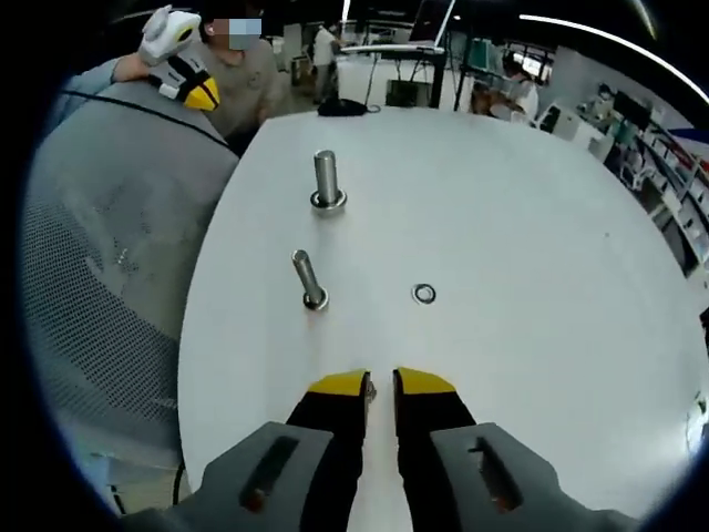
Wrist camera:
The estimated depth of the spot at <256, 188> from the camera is 27cm.
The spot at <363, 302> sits 18cm from the camera.
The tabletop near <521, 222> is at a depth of 25cm.
